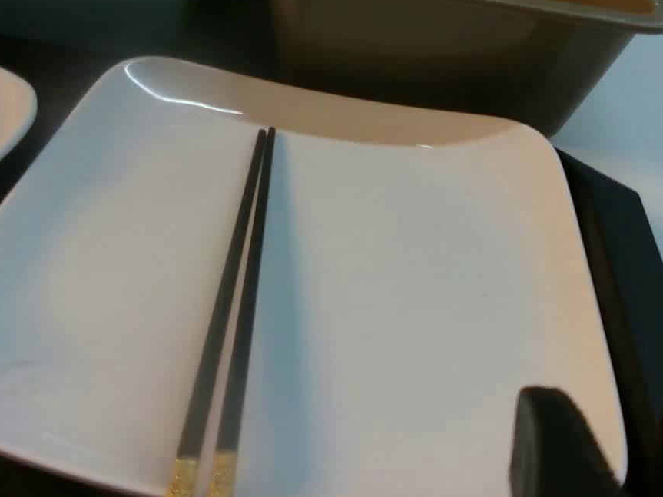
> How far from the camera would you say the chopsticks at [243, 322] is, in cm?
26.5
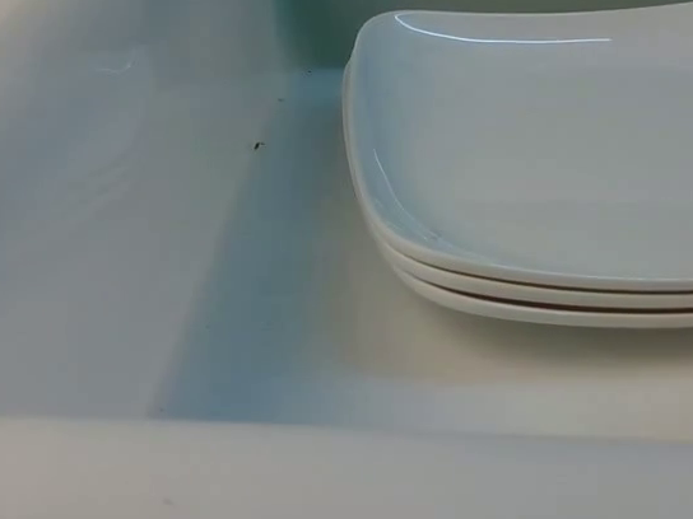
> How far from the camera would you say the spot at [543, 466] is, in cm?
14.1
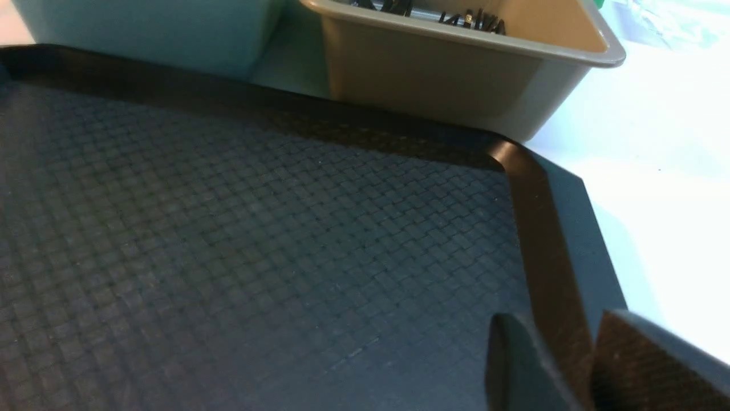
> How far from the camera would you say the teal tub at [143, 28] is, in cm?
35.8
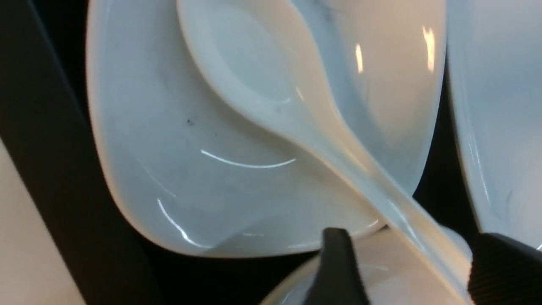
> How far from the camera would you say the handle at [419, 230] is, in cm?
16.6
